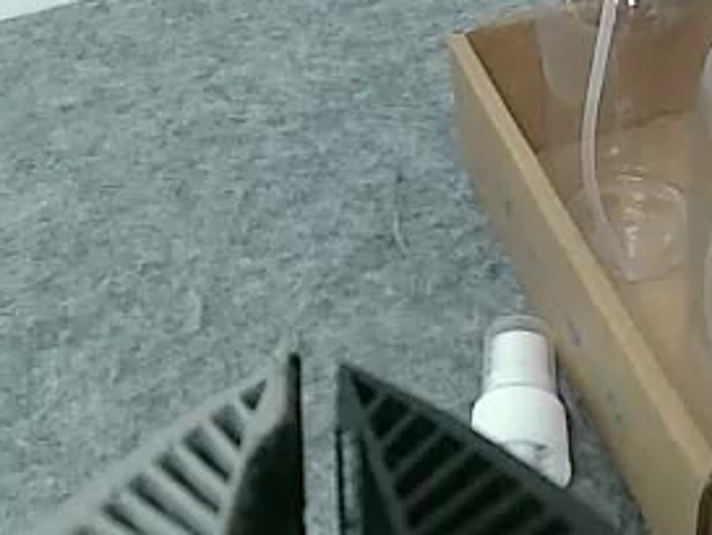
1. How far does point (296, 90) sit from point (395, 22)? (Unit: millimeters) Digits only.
43
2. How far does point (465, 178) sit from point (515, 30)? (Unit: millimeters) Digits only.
45
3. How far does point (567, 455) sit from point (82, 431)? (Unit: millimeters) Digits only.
117
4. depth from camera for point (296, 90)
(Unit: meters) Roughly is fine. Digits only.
0.36
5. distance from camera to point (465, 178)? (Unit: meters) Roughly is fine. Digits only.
0.32
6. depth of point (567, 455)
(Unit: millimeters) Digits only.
251
